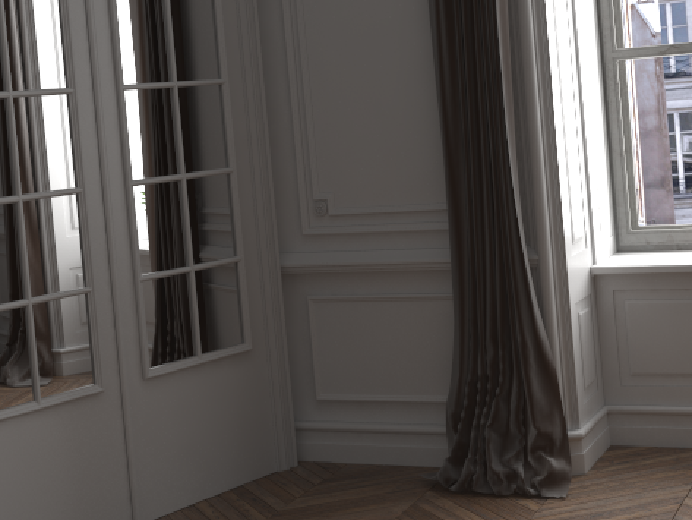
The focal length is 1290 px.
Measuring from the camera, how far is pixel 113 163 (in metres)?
4.43

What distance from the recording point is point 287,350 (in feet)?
16.6

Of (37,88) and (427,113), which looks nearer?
(37,88)

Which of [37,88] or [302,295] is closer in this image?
[37,88]

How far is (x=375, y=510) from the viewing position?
4.49m

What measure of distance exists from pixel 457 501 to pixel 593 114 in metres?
1.57

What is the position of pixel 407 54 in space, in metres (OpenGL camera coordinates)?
(0.23, 0.76, -4.77)

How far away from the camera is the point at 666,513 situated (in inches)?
165

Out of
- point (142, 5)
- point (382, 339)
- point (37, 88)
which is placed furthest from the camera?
point (382, 339)

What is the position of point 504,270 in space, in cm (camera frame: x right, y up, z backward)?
(56, -3, -460)

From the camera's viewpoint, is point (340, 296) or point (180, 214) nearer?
point (180, 214)

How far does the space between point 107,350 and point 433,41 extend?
158 cm

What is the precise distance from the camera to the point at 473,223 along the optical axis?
465 centimetres

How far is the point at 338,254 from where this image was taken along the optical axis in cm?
498

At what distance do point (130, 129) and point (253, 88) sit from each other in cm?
60

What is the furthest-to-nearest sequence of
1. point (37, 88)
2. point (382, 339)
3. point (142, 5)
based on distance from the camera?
point (382, 339), point (142, 5), point (37, 88)

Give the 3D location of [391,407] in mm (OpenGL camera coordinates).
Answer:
(174, -560, -5009)

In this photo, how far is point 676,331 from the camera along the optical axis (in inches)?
191

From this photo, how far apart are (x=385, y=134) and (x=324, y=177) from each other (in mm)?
314

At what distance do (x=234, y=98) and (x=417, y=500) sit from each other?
161 centimetres

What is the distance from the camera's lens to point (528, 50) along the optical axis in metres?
4.51

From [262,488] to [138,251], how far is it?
1020 millimetres

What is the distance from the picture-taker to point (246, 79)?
4876mm
